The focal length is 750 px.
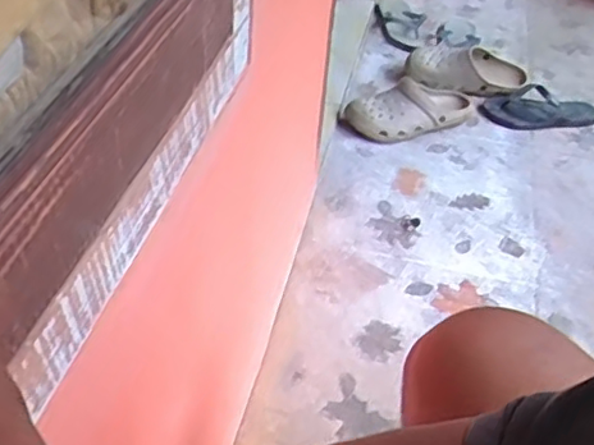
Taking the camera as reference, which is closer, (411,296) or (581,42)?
(411,296)

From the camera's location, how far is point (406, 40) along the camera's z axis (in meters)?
1.846

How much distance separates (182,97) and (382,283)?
0.771 metres

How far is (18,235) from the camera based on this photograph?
0.308 metres

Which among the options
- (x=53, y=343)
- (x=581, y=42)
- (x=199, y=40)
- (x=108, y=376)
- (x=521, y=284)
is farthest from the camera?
(x=581, y=42)

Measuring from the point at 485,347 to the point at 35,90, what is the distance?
13.20 inches

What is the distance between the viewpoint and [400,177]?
4.624 ft

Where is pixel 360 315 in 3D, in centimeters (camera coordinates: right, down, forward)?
(9.8, 14.4, 115.0)

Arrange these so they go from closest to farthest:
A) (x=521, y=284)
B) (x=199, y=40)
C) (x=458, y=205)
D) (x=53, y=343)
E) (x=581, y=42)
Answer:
1. (x=53, y=343)
2. (x=199, y=40)
3. (x=521, y=284)
4. (x=458, y=205)
5. (x=581, y=42)

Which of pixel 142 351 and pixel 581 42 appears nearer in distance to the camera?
pixel 142 351

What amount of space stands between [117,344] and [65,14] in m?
0.822

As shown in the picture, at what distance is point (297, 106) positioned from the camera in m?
1.230

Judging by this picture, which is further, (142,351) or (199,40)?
(142,351)

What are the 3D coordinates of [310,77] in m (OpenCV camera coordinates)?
(0.022, -0.236, 1.211)

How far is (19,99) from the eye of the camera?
1.134 ft

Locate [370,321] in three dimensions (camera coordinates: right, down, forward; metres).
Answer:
(0.113, 0.153, 1.144)

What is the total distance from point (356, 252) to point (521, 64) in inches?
26.84

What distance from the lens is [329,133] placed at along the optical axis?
1.454 m

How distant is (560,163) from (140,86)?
1.184 metres

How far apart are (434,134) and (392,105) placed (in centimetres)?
10.4

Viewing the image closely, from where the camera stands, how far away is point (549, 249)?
4.171ft

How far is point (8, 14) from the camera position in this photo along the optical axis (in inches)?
11.76

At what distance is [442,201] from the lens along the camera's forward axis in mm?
1375
